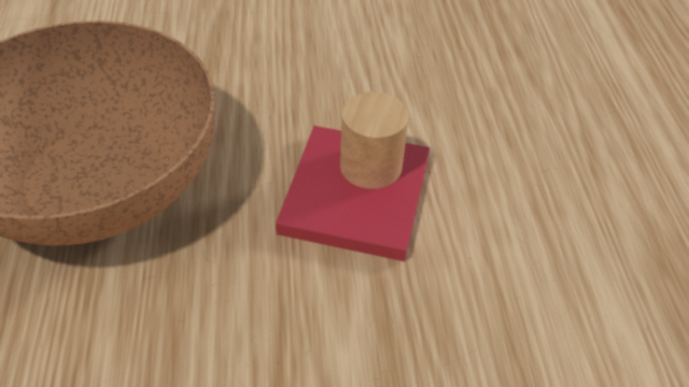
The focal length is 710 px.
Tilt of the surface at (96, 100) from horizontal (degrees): 41°
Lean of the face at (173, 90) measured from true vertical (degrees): 35°
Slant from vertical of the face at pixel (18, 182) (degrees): 58°
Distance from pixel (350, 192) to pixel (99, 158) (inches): 6 inches
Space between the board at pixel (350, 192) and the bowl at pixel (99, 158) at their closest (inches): 2 inches
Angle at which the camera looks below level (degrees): 49°
